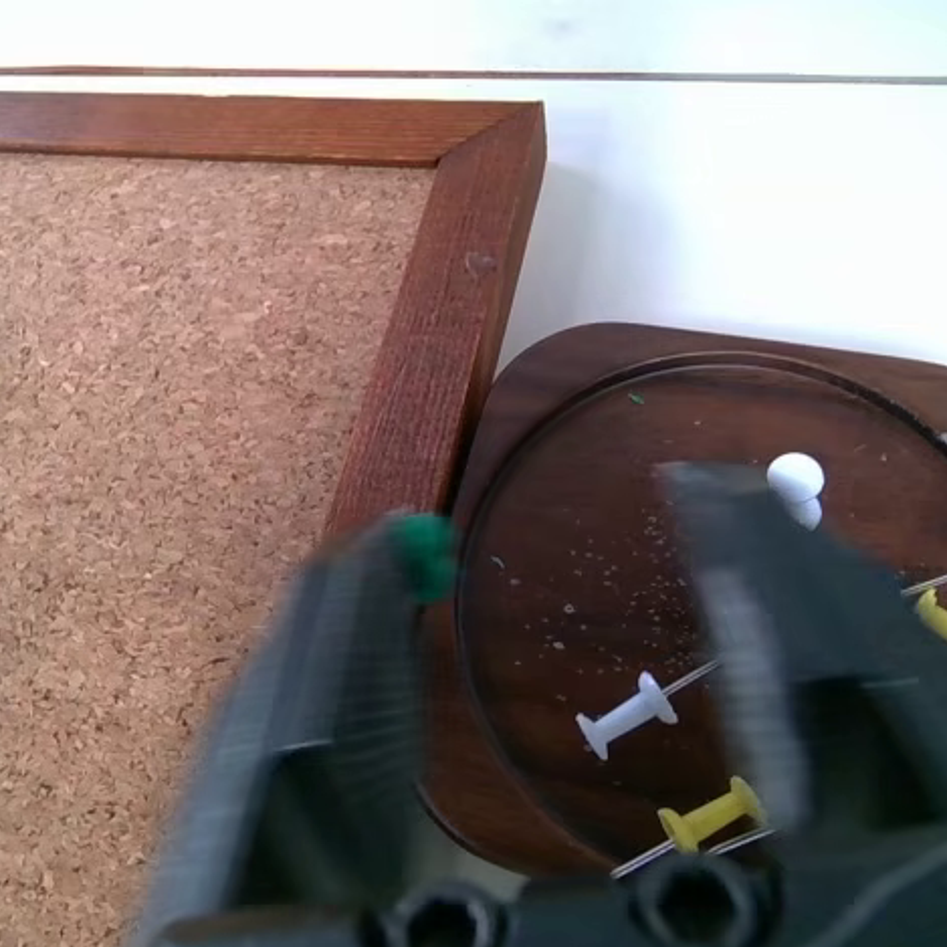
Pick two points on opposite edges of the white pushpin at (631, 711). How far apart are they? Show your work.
True size ≈ 1.3 cm
Opposite edges: (584, 739), (663, 694)
Apparent size = √((663 - 584)² + (739 - 694)²) = 91 px
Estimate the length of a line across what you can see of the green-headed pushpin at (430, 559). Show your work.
True size ≈ 1.4 cm
Opposite edges: (414, 513), (444, 596)
Apparent size = √((444 - 414)² + (596 - 513)²) = 88 px
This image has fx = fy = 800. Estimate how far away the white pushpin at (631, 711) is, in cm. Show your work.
Distance from the camera = focal length × true size / apparent size = 800 × 1.3 / 91 = 11.4 cm
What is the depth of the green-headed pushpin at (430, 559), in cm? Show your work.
Distance from the camera = focal length × true size / apparent size = 800 × 1.4 / 88 = 12.7 cm
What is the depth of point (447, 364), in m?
0.137
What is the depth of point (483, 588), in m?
0.123
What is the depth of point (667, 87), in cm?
17.2
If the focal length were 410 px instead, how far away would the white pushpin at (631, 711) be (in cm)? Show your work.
Distance from the camera = focal length × true size / apparent size = 410 × 1.3 / 91 = 5.9 cm
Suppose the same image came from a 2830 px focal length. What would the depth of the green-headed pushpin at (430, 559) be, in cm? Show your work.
Distance from the camera = focal length × true size / apparent size = 2830 × 1.4 / 88 = 45.0 cm
